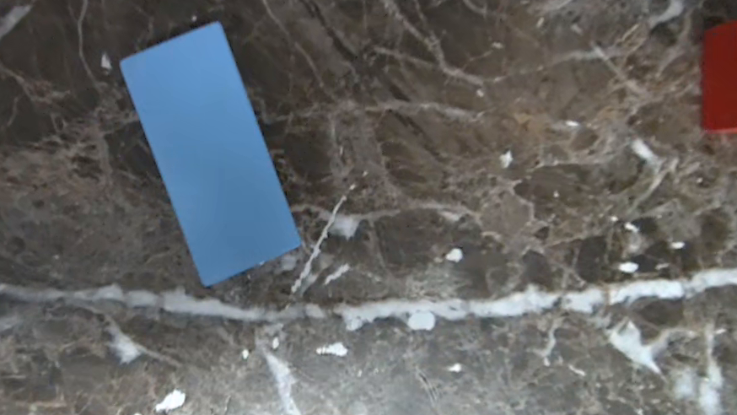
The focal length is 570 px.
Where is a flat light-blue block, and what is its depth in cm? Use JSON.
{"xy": [207, 153], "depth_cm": 15.0}
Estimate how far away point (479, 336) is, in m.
0.171
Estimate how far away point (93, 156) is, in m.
0.163
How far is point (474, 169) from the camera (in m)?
0.169
